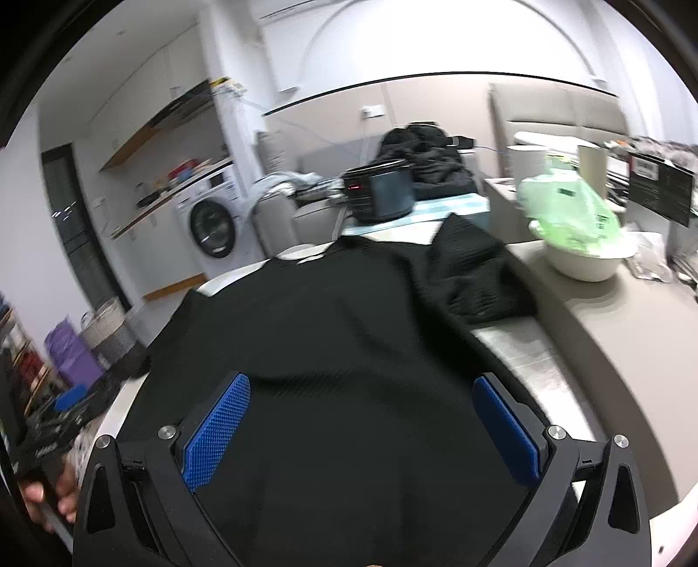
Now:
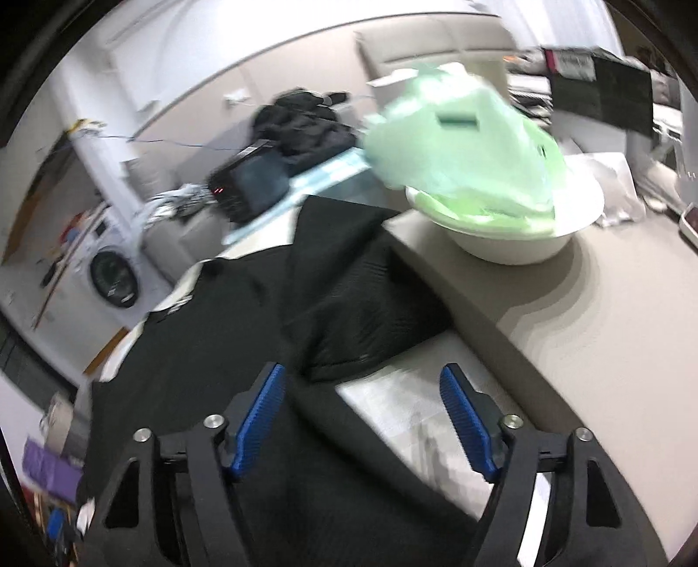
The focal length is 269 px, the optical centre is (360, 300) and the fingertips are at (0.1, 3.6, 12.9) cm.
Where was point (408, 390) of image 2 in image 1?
[504, 342]
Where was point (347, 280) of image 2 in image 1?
[475, 273]
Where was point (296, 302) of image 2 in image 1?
[440, 272]
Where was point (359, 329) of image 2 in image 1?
[479, 299]
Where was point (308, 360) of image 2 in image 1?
[447, 304]
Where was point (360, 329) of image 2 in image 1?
[480, 300]
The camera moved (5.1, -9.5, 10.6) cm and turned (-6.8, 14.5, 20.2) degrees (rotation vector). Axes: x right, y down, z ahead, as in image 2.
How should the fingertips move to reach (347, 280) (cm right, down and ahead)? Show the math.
In image 1: (475, 273)
Lens distortion: too large to triangulate
Depth by eye ≈ 26.2 cm
Right of the camera = (x - centre x) × depth / focal length = (347 - 360) × 26.2 / 269 = -1.3 cm
Down from the camera = (y - centre y) × depth / focal length = (280 - 300) × 26.2 / 269 = -1.9 cm
Offset = (right, down, depth) - fingertips = (-1.3, -1.9, 26.2) - (0.1, 3.6, 12.9) = (-1.4, -5.5, 13.3) cm
Between the fingers? no
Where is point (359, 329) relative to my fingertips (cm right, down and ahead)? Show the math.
In image 1: (479, 299)
Lens distortion: small
With the camera's turn undone = (479, 299) rotated by (6.8, -14.5, -20.2) degrees = (394, 241)
Parallax in y = 241 - 329 = -88 px
Pixels from centre = 241 - 300 = -59 px
Depth = (focal length × move down - pixels from centre × move ahead) / parallax = (269 × (-9.5) - (-59) × 10.6) / (-88) = (-2555.5 - (-625.4)) / (-88) = -1930.1 / (-88) = 21.9 cm
Right of the camera = (x - centre x) × depth / focal length = (359 - 360) × 21.9 / 269 = -0.1 cm
Down from the camera = (y - centre y) × depth / focal length = (329 - 300) × 21.9 / 269 = 2.4 cm
Offset = (right, down, depth) - fingertips = (-0.1, 2.4, 21.9) - (0.1, 3.6, 12.9) = (-0.2, -1.2, 9.0) cm
Between the fingers? no
